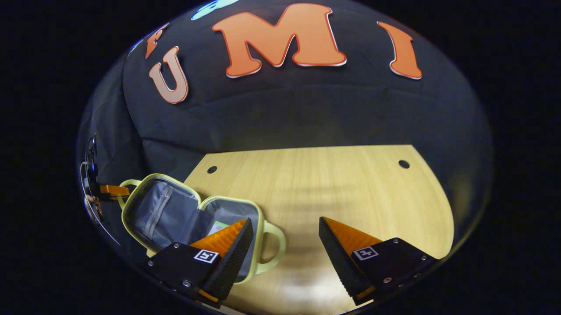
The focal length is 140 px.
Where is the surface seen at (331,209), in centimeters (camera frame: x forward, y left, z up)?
(35.1, -14.0, -15.1)

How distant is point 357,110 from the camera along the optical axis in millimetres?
418

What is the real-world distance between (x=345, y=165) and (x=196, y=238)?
1.855 ft

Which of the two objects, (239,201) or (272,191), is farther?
(272,191)

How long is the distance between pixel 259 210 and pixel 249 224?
7.35 inches

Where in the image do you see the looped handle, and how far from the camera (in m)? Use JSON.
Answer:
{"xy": [274, 249], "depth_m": 0.285}

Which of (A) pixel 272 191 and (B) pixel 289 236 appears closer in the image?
(B) pixel 289 236

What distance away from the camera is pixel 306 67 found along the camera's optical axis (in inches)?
12.57

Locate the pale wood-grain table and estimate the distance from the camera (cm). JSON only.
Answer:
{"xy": [333, 183], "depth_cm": 42.5}

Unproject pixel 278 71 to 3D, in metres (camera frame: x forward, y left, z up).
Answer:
(0.339, 0.009, 0.305)

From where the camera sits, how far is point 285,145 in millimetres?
609

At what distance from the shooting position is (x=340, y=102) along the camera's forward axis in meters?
0.41

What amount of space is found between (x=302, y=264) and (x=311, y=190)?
0.828ft

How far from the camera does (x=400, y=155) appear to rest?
1.471 ft

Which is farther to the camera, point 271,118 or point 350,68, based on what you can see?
point 271,118

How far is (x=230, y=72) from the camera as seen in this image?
34.1 cm

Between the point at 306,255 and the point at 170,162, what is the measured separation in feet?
2.81

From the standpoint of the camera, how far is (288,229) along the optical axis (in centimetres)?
33.0

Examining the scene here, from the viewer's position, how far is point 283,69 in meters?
0.33

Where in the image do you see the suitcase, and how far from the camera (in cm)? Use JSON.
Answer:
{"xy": [175, 214], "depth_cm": 35.2}
